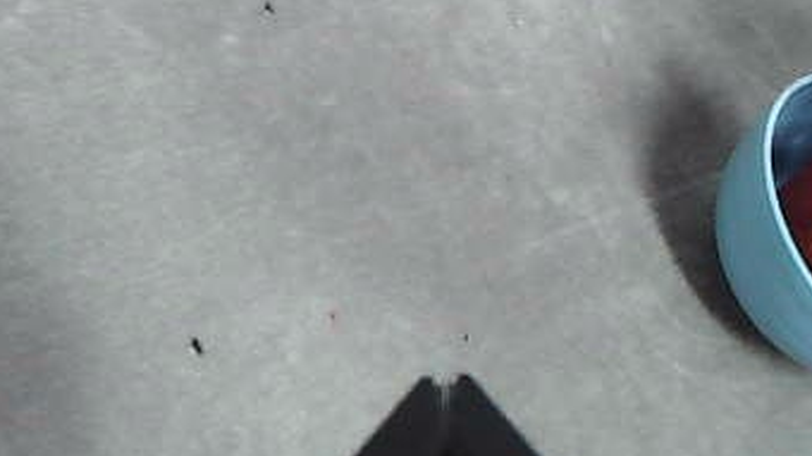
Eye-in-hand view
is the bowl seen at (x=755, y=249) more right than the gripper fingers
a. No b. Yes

b.

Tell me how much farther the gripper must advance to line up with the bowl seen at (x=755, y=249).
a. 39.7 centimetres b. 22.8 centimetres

b.

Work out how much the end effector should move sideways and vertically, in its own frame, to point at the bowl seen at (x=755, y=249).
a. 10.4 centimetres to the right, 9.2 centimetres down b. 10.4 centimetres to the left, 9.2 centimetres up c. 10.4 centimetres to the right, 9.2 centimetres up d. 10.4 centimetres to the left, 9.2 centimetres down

a.

